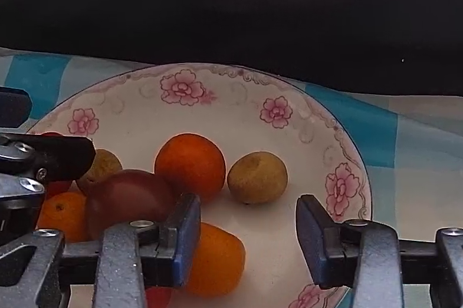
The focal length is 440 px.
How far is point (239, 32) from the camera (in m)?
0.260
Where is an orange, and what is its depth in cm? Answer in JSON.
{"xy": [218, 264], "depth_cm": 15.9}
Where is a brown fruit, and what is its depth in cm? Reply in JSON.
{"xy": [257, 178], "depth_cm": 19.3}
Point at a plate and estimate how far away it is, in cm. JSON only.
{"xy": [244, 109], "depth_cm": 24.0}
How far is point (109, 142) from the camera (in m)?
0.234
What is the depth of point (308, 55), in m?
0.261
